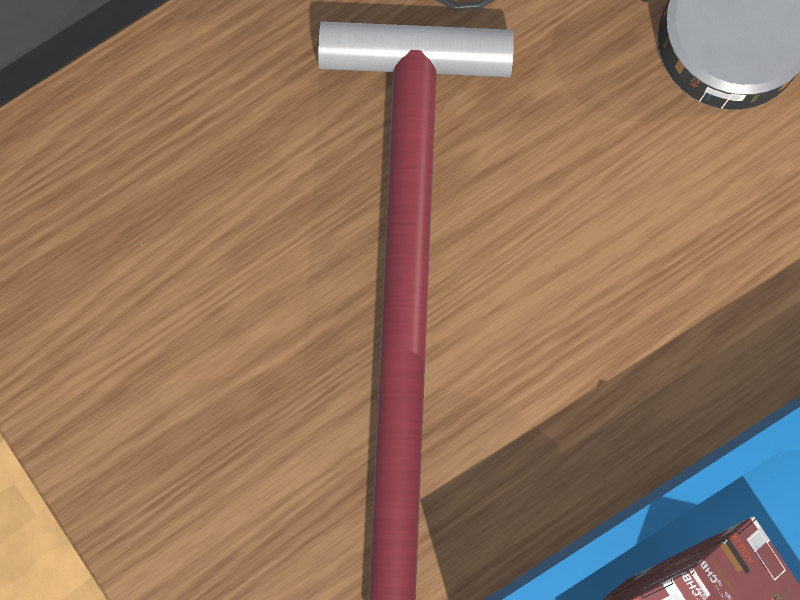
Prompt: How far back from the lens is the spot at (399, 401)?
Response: 722mm

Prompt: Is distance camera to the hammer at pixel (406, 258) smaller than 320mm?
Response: no

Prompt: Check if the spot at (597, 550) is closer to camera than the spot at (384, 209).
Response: yes

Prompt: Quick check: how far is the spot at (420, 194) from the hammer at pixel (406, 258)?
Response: 38mm

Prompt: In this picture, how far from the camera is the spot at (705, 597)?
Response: 615mm

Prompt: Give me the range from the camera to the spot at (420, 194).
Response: 745mm

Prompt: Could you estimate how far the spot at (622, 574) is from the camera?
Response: 728mm

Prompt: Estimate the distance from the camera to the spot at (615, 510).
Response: 737mm

